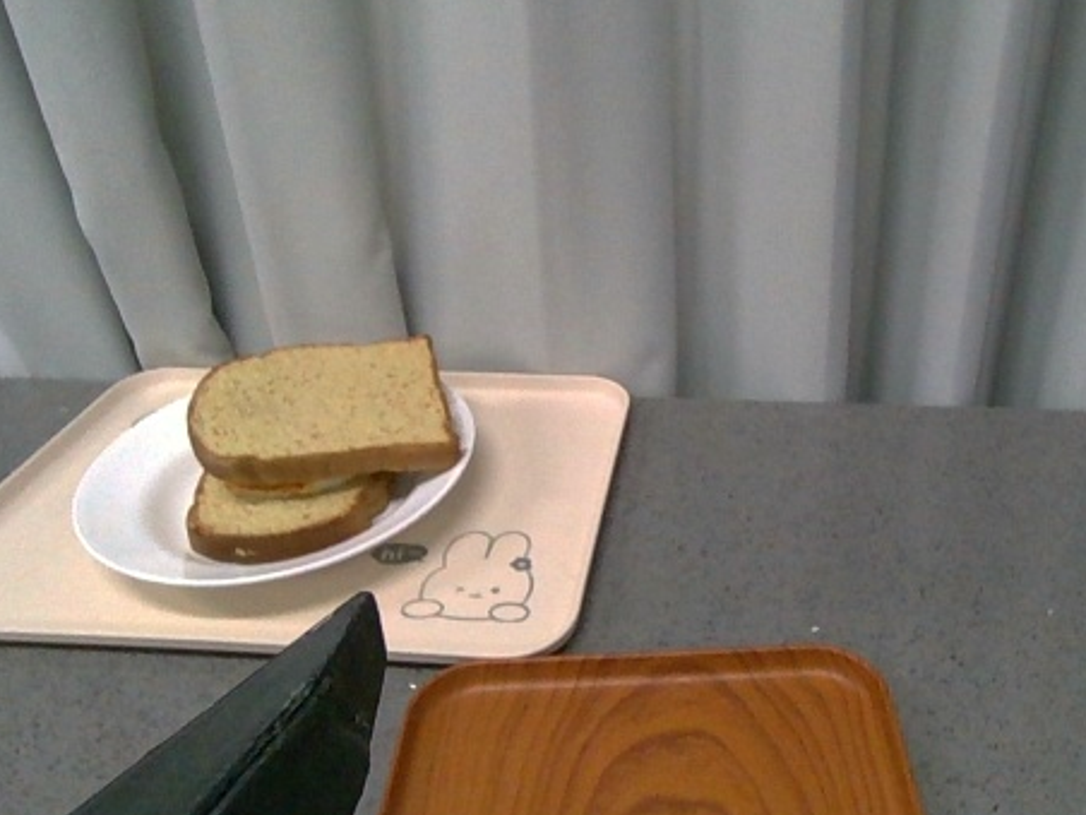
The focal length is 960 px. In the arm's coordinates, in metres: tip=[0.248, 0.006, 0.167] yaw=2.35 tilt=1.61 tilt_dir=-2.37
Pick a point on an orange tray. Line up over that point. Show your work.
Orange tray: pixel (707, 808)
Going straight down, the gripper lands: below the picture
Gap right in the picture ≈ -0.004 m
Gap up in the picture ≈ 0.194 m
Picture right, in the arm's axes = (cos(yaw), sin(yaw)) = (cos(2.35), sin(2.35)) = (-0.703, 0.711)
Picture up, in the arm's axes = (-sin(yaw), cos(yaw)) = (-0.711, -0.703)
Move = gap right × picture right + gap up × picture up = -0.004 × (-0.703, 0.711) + 0.194 × (-0.711, -0.703) = (-0.135, -0.139) m
New position = tip + move = (0.248, 0.006) + (-0.135, -0.139) = (0.113, -0.133) m
Distance to move = √((-0.135)² + (-0.139)²) = 0.194 m
Already lined up (within 0.02 m)? 0.194 ≥ 0.02, so no
